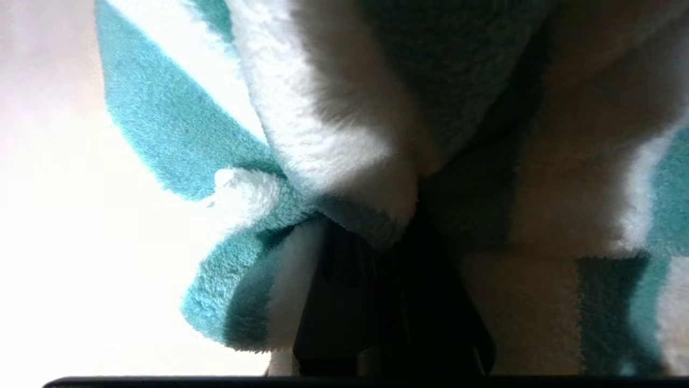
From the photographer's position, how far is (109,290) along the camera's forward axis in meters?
0.176

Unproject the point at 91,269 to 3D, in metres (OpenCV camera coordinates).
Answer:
(-0.130, 0.037, 0.174)

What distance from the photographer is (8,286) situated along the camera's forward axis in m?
0.185

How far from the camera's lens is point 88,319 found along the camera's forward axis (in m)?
0.186

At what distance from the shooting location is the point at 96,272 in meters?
0.174

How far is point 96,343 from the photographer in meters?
0.190

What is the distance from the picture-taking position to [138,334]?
18.3cm

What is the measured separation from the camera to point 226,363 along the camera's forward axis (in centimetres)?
17.5

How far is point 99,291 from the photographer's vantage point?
0.583ft

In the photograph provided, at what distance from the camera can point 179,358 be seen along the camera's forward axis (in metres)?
0.182

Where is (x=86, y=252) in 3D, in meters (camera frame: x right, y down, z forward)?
(-0.129, 0.028, 0.171)

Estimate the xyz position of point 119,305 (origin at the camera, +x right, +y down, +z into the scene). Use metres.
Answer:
(-0.118, 0.057, 0.178)
